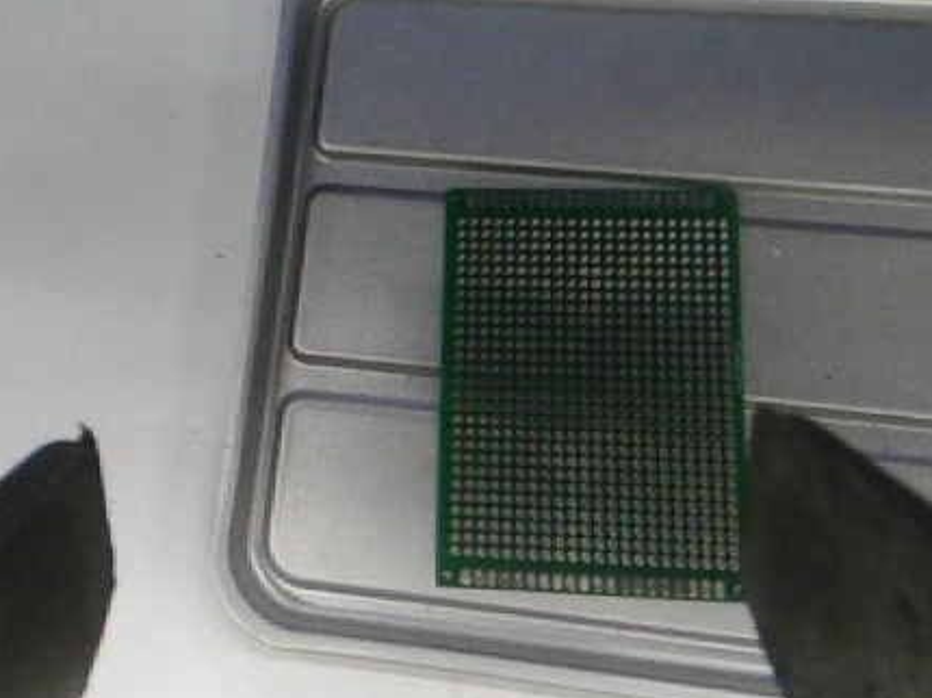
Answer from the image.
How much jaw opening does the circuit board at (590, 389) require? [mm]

61

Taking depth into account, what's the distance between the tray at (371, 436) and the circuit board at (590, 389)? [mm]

46

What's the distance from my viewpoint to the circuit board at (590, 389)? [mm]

217

